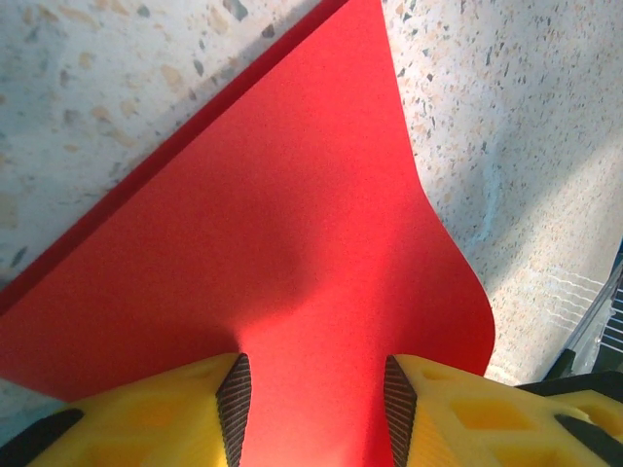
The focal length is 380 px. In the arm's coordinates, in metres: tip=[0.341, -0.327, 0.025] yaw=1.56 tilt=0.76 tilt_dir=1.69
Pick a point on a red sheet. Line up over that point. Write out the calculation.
Red sheet: pixel (288, 243)
Spot straight below the gripper: (283, 347)
Error right in the image ≈ 0.003 m
Error up in the image ≈ 0.030 m
Image right, in the arm's axes = (cos(yaw), sin(yaw)) = (cos(1.56), sin(1.56)) = (0.011, 1.000)
Image up, in the arm's axes = (-sin(yaw), cos(yaw)) = (-1.000, 0.011)
Move = error right × image right + error up × image up = 0.003 × (0.011, 1.000) + 0.030 × (-1.000, 0.011) = (-0.030, 0.003) m
Goal = tip + move = (0.341, -0.327) + (-0.030, 0.003) = (0.311, -0.324) m
Distance to move = √((-0.030)² + 0.003²) = 0.030 m
Lined up before moving (within 0.02 m)? 0.030 ≥ 0.02, so no
